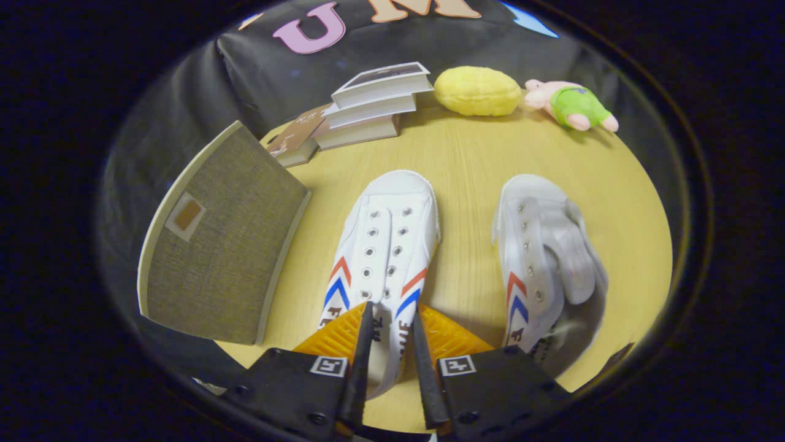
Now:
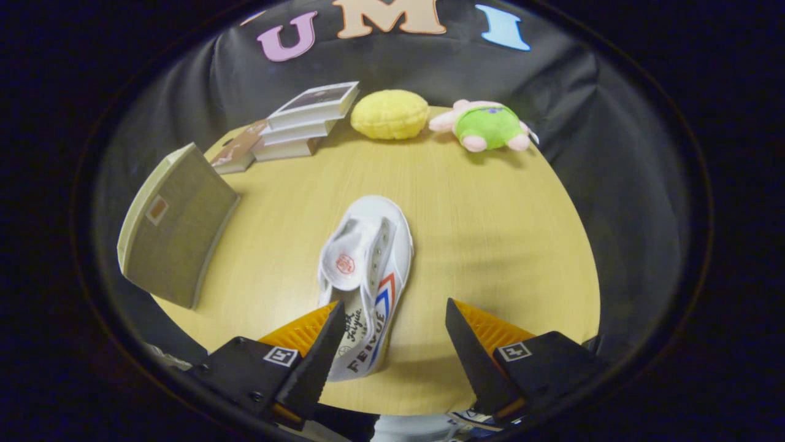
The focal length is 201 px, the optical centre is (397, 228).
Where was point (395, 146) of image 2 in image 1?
[495, 123]
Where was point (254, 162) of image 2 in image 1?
[318, 151]
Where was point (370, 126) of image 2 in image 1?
[467, 100]
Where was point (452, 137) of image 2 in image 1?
[545, 116]
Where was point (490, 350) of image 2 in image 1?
on the gripper
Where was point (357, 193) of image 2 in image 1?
[483, 175]
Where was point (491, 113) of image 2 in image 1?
[580, 93]
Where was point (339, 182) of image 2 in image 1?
[453, 163]
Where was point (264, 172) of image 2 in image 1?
[336, 160]
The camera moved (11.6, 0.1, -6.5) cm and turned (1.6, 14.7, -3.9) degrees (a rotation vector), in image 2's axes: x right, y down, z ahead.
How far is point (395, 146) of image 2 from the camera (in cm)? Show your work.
Same point in image 1: (495, 123)
Lens distortion: too large to triangulate
Depth by eye ≈ 38.9 cm
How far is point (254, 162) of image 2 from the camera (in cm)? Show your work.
Same point in image 1: (318, 151)
Lens distortion: too large to triangulate
Depth by eye ≈ 39.3 cm
